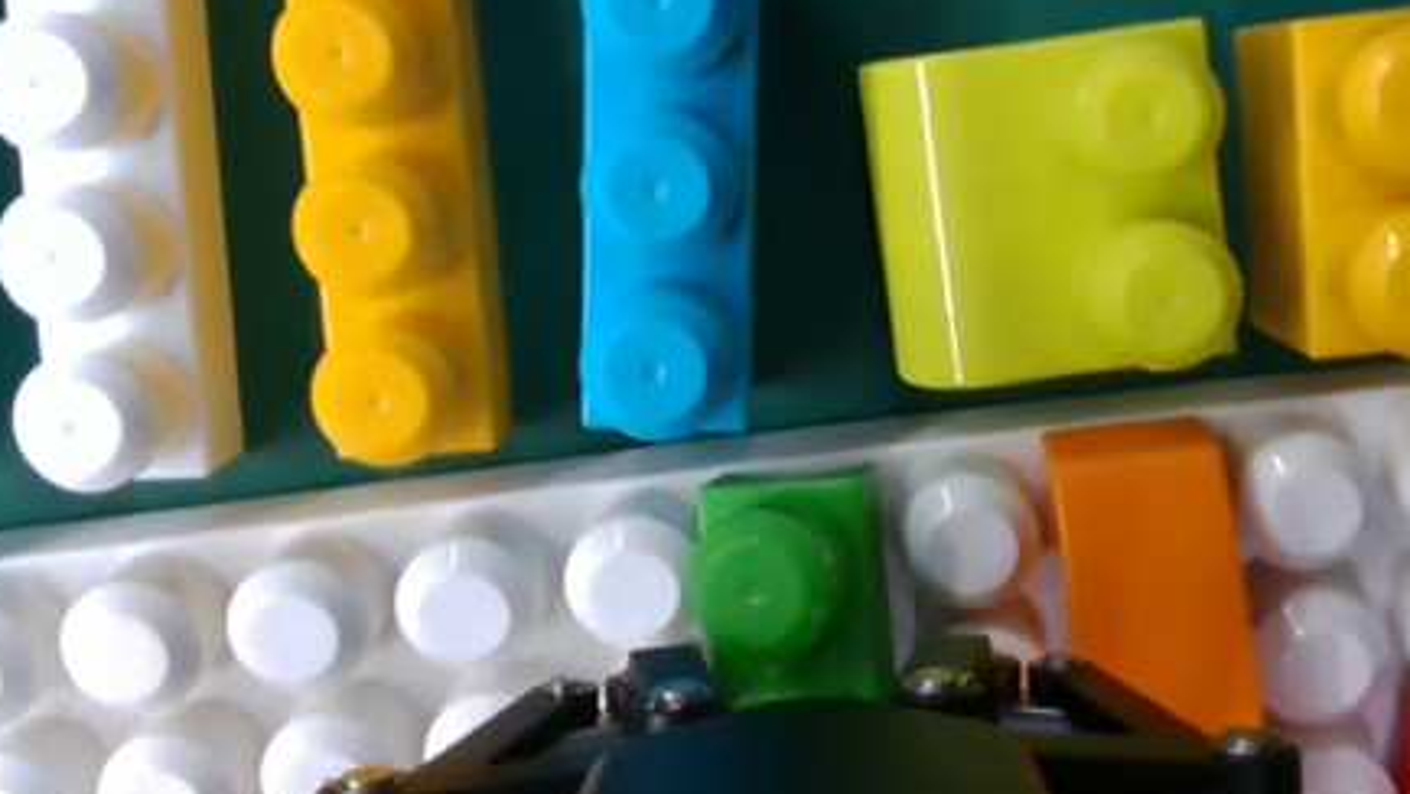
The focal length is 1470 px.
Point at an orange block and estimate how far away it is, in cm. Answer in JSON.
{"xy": [1141, 486], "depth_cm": 27.8}
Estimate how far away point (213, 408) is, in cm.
30.0
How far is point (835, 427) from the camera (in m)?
0.314
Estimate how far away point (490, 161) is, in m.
0.310
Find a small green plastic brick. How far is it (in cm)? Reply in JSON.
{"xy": [792, 600], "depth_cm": 26.6}
